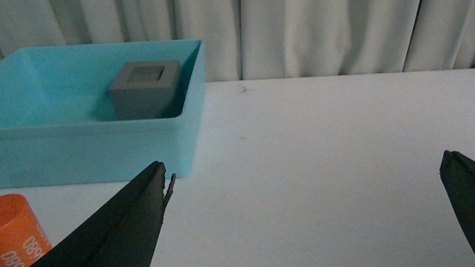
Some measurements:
The gripper's vertical error to the orange cylinder, expressed in its own frame, is 0.21 m down.
The distance from the camera to the orange cylinder comes out to 0.32 m.
The lateral move that lines the hand up with the orange cylinder is 0.24 m left.
